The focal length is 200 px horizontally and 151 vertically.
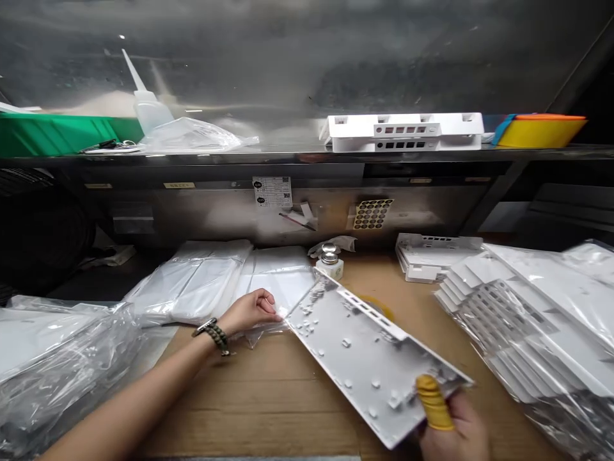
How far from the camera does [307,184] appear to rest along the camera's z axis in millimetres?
812

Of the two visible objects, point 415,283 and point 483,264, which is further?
point 415,283

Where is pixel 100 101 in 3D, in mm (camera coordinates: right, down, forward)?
(-422, -348, 406)

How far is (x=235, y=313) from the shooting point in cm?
34.5

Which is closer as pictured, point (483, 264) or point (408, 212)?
point (483, 264)

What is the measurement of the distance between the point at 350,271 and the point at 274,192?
0.35 metres

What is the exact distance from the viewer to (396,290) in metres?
0.49

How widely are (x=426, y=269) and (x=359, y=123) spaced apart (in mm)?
448

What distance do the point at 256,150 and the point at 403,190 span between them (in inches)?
15.50

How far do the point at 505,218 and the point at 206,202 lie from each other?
1.01m

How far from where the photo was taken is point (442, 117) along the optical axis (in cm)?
29.6

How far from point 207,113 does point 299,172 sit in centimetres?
44.9

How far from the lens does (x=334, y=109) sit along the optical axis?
40.4 cm

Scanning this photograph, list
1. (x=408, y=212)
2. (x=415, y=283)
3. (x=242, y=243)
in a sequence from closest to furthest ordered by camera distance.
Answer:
(x=415, y=283)
(x=408, y=212)
(x=242, y=243)

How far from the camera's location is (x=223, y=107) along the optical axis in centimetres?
40.6

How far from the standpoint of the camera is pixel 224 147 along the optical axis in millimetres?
335

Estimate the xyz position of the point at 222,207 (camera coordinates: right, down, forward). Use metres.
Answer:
(-0.312, -0.110, 0.732)

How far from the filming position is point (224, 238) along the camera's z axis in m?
0.66

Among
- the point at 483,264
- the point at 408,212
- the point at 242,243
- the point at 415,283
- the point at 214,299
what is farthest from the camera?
the point at 242,243

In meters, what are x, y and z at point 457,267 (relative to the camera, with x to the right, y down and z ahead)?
(0.288, 0.093, 0.385)

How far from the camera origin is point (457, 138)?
12.34 inches

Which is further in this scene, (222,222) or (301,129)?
(222,222)

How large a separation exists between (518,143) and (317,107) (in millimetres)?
368
